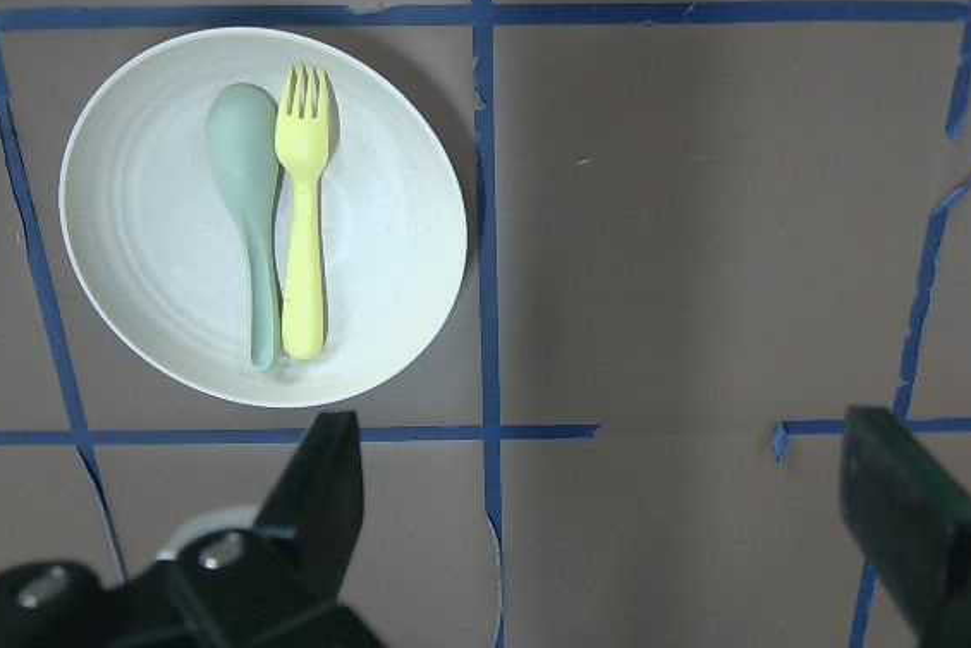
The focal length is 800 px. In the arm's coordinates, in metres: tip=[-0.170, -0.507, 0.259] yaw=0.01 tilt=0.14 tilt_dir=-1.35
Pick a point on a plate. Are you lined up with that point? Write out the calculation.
Plate: pixel (146, 227)
Spot straight below the gripper: (558, 132)
Offset right in the picture: about -0.213 m
Offset up in the picture: about -0.044 m
Picture right, in the arm's axes = (cos(yaw), sin(yaw)) = (cos(0.01), sin(0.01)) = (1.000, 0.010)
Picture up, in the arm's axes = (-sin(yaw), cos(yaw)) = (-0.010, 1.000)
Move = offset right * picture right + offset up * picture up = -0.213 * (1.000, 0.010) + (-0.044) * (-0.010, 1.000) = (-0.213, -0.046) m
Target = tip + move = (-0.170, -0.507) + (-0.213, -0.046) = (-0.383, -0.553) m
Length of the move = sqrt((-0.213)^2 + (-0.046)^2) = 0.218 m
Lined up (within 0.02 m)? 0.218 >= 0.02, so no
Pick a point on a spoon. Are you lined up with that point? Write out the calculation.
Spoon: pixel (243, 110)
Spot straight below the gripper: (558, 132)
Offset right in the picture: about -0.153 m
Offset up in the picture: about 0.018 m
Picture right, in the arm's axes = (cos(yaw), sin(yaw)) = (cos(0.01), sin(0.01)) = (1.000, 0.010)
Picture up, in the arm's axes = (-sin(yaw), cos(yaw)) = (-0.010, 1.000)
Move = offset right * picture right + offset up * picture up = -0.153 * (1.000, 0.010) + 0.018 * (-0.010, 1.000) = (-0.153, 0.016) m
Target = tip + move = (-0.170, -0.507) + (-0.153, 0.016) = (-0.323, -0.491) m
Length of the move = sqrt((-0.153)^2 + 0.016^2) = 0.154 m
Lined up (within 0.02 m)? 0.154 >= 0.02, so no
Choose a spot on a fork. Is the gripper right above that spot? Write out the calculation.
Fork: pixel (305, 107)
Spot straight below the gripper: (558, 132)
Offset right in the picture: about -0.122 m
Offset up in the picture: about 0.018 m
Picture right, in the arm's axes = (cos(yaw), sin(yaw)) = (cos(0.01), sin(0.01)) = (1.000, 0.010)
Picture up, in the arm's axes = (-sin(yaw), cos(yaw)) = (-0.010, 1.000)
Move = offset right * picture right + offset up * picture up = -0.122 * (1.000, 0.010) + 0.018 * (-0.010, 1.000) = (-0.122, 0.017) m
Target = tip + move = (-0.170, -0.507) + (-0.122, 0.017) = (-0.292, -0.490) m
Length of the move = sqrt((-0.122)^2 + 0.017^2) = 0.123 m
Lined up (within 0.02 m)? 0.123 >= 0.02, so no
